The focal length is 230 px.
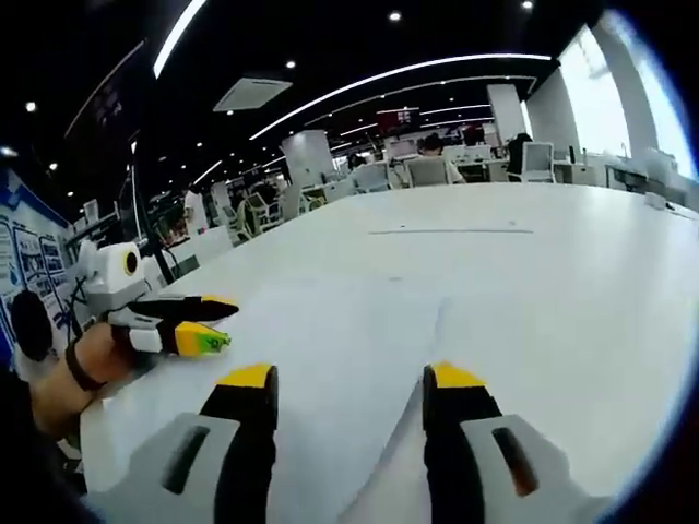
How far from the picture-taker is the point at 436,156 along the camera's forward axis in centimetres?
195.2

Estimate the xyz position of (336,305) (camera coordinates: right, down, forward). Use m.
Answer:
(-0.013, 0.040, 0.230)

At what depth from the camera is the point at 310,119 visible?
4608 mm

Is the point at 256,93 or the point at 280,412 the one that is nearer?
the point at 280,412

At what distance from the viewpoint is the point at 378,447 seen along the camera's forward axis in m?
0.089

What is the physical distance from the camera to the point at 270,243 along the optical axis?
563mm

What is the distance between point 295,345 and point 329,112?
18.894 ft

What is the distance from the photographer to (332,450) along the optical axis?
9.2 cm

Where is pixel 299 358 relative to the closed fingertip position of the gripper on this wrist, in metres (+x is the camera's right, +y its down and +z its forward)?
(-0.051, 0.018, 0.040)

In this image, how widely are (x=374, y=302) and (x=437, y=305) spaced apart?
0.061 metres

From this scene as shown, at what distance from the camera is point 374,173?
3.431 meters

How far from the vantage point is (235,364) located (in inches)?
6.76

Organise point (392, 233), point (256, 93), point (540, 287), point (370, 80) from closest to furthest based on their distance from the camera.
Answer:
point (540, 287)
point (392, 233)
point (256, 93)
point (370, 80)

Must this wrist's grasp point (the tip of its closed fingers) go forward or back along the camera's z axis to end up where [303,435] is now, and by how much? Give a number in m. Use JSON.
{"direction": "back", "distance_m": 0.024}

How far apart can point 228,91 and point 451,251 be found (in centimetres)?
340.3

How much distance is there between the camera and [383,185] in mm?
3425

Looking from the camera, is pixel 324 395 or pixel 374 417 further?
pixel 324 395

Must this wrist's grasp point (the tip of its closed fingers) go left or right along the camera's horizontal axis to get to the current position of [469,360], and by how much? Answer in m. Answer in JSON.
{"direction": "right", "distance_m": 0.066}

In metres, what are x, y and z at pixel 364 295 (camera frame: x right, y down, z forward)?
(0.015, 0.031, 0.235)

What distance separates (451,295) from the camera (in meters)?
0.196

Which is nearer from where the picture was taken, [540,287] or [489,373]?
[489,373]

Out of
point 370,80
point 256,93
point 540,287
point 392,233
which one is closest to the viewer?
point 540,287

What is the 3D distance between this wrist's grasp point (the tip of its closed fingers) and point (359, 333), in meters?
0.054

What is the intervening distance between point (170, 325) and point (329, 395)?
0.531 ft

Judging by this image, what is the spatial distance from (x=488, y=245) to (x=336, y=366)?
0.806 feet

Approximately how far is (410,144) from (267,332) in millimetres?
3090

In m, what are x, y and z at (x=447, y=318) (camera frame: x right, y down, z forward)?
(0.078, 0.042, 0.169)
